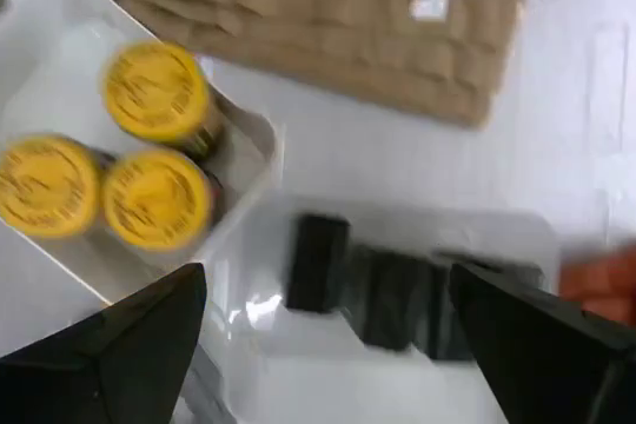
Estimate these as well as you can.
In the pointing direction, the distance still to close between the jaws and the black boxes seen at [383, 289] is 9.5 centimeters.
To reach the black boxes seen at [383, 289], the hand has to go right.
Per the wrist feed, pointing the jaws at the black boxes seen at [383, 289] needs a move down.
